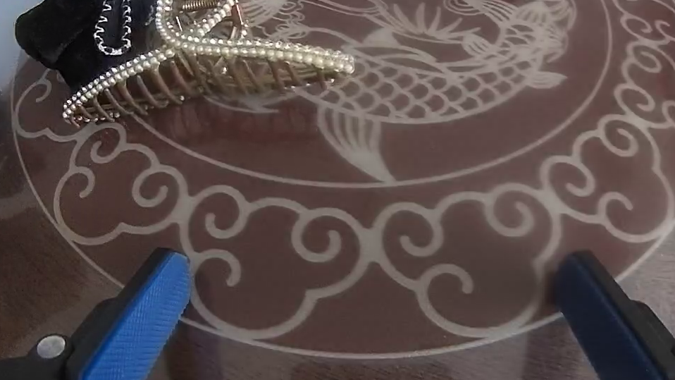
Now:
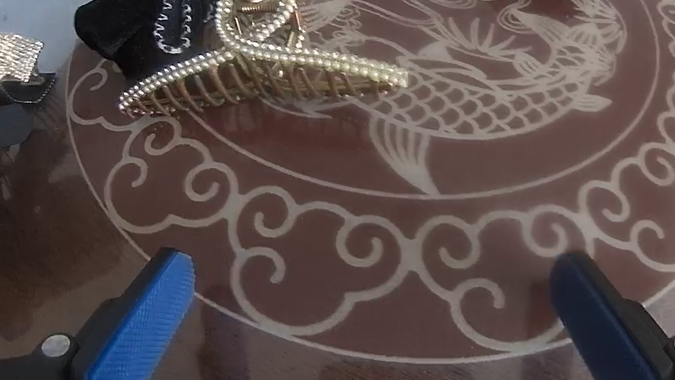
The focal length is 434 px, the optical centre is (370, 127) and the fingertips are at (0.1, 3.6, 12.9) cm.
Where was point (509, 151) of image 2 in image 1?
[464, 132]
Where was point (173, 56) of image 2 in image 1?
[114, 58]
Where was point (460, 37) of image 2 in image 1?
[406, 22]
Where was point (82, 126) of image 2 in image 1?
[28, 139]
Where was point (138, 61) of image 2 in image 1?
[81, 68]
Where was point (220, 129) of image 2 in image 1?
[165, 131]
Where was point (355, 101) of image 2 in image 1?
[302, 92]
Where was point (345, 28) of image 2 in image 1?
[288, 21]
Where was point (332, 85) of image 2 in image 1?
[277, 77]
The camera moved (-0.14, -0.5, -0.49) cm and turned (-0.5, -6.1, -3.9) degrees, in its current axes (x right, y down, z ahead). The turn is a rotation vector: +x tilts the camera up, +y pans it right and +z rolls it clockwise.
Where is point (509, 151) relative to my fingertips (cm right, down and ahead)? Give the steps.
In image 1: (464, 132)
Lens distortion: small
Without the rotation = (464, 132) rotated by (0.5, 6.1, 3.9) degrees = (513, 136)
Shift in y = 136 − 151 = -15 px
Pixels from centre = 136 − 127 = 9 px
Depth = (focal length × move down − pixels from centre × move ahead) ÷ shift = (434 × (-0.5) − 9 × (-0.49)) ÷ (-15) = (-217 − (-4.41)) ÷ (-15) = -212.59 ÷ (-15) = 14.2 cm
Right of the camera ≈ 4.7 cm
Down from the camera ≈ 0.8 cm
Offset = (right, down, depth) − fingertips = (4.7, 0.8, 14.2) − (0.1, 3.6, 12.9) = (4.6, -2.8, 1.3) cm
Would the fingertips close on that exact spot? no
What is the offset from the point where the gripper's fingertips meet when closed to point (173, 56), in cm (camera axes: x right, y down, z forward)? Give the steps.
In image 1: (114, 58)
Lens distortion: too large to triangulate
Depth by eye ≈ 14.3 cm
Right of the camera ≈ -7.1 cm
Down from the camera ≈ -2.6 cm
Offset = (right, down, depth) − fingertips = (-7.1, -2.6, 14.3) − (0.1, 3.6, 12.9) = (-7.2, -6.2, 1.4) cm
Would the fingertips close on that exact spot? no
